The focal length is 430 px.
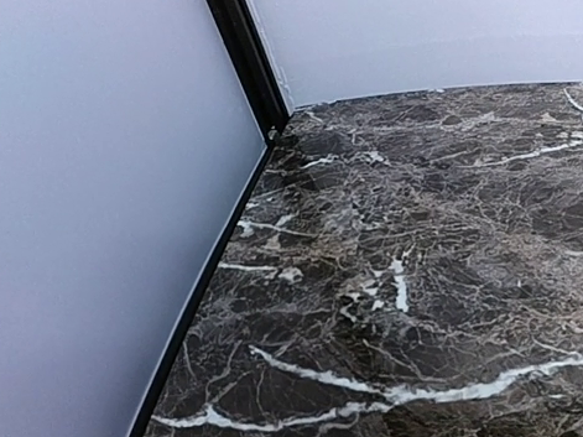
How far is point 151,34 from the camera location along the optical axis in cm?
31.7

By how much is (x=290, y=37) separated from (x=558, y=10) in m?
0.28

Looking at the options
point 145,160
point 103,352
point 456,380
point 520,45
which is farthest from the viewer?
point 520,45

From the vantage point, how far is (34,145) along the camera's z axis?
0.21 meters

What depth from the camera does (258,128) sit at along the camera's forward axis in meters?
0.46

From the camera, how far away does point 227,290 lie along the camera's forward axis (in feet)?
0.92

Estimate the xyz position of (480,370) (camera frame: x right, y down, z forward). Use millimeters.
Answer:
(90, 72, 180)

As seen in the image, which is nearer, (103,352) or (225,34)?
(103,352)

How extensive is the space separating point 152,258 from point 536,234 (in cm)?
25.5

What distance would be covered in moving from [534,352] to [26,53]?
1.050 feet

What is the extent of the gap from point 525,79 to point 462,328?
1.038 ft

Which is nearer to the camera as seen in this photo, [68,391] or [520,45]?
[68,391]

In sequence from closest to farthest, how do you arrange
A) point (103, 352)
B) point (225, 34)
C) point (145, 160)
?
point (103, 352) < point (145, 160) < point (225, 34)

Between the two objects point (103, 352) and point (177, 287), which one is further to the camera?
point (177, 287)

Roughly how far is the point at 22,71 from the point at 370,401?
0.857 feet

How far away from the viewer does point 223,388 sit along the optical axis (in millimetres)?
221

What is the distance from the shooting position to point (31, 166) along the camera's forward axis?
0.21 meters

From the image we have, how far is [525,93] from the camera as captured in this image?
348 millimetres

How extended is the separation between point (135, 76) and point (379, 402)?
0.28 meters

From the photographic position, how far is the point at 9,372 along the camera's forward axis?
0.17m

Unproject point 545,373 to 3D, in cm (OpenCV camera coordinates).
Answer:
(11.9, 7.1, 16.5)

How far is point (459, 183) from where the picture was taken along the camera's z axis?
0.28 meters

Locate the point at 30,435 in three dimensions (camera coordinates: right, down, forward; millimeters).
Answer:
(-137, 108, 171)
